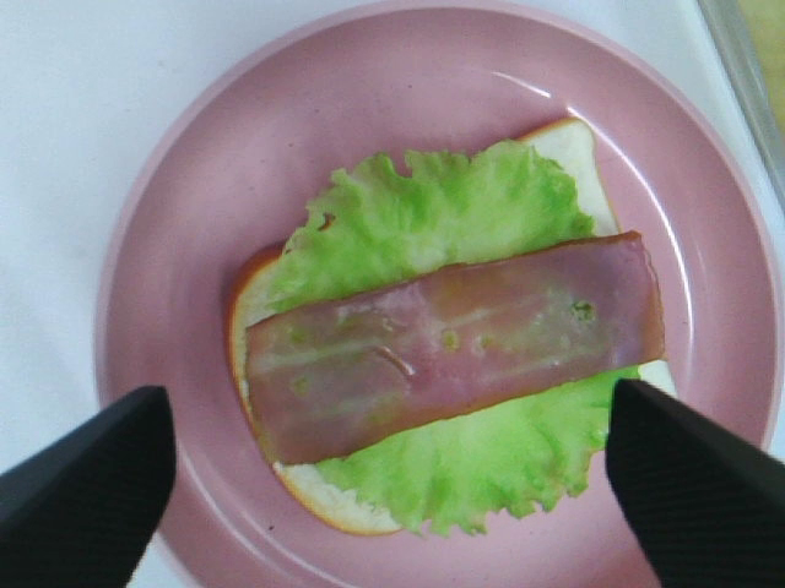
Estimate where the ruffled green toy lettuce leaf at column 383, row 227 is relative to the camera in 3D, returning x, y, z in inches with axes x forward, y left, z up.
Answer: (7.0, 0.1, 0.5)
x, y, z in inches of the bacon relative to the camera (x forward, y left, z up)?
Answer: (6.6, -0.7, -0.8)
